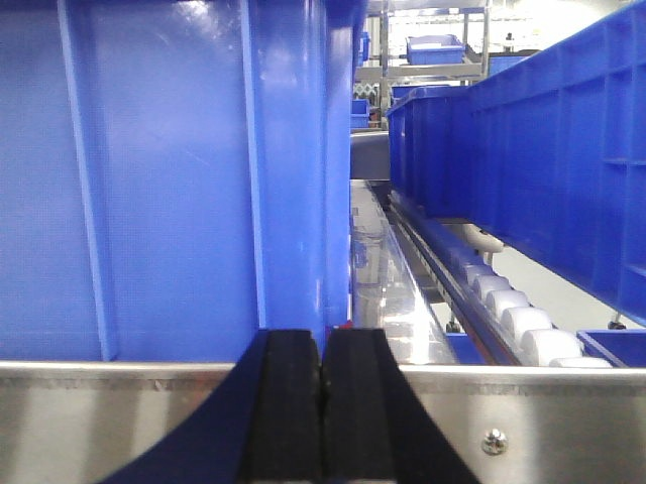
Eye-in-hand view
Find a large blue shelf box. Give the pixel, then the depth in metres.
[160, 171], 0.200 m
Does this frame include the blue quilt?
No.
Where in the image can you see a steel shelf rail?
[152, 404]
